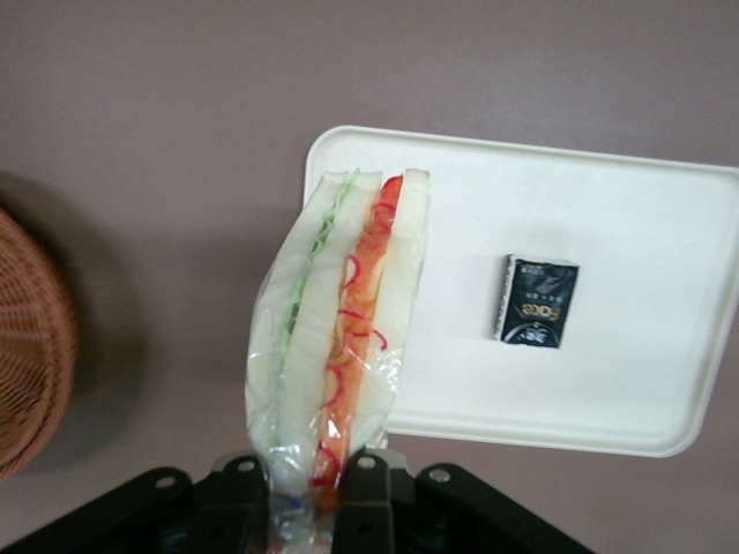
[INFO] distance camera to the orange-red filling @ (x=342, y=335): 0.13 meters.
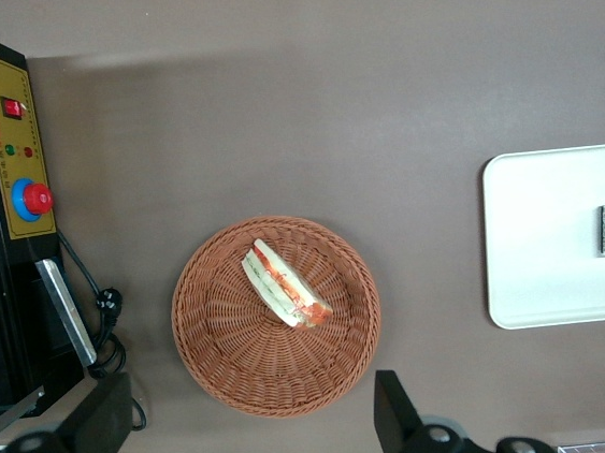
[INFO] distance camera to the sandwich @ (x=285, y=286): 0.53 meters.
